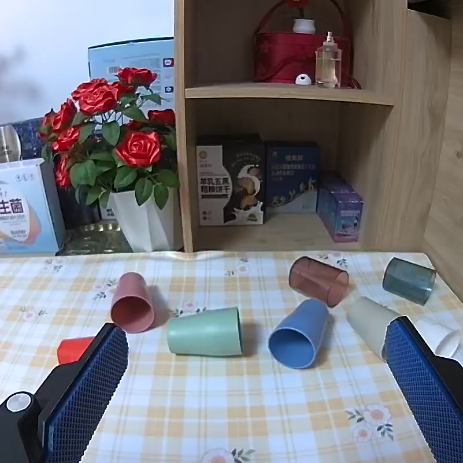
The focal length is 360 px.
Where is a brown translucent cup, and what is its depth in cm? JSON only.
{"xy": [318, 281], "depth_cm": 60.7}
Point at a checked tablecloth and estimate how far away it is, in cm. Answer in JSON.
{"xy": [259, 428], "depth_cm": 39.6}
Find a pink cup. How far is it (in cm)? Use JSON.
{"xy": [133, 302], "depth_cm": 57.9}
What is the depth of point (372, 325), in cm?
49.9
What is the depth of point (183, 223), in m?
0.716
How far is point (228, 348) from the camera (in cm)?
48.1
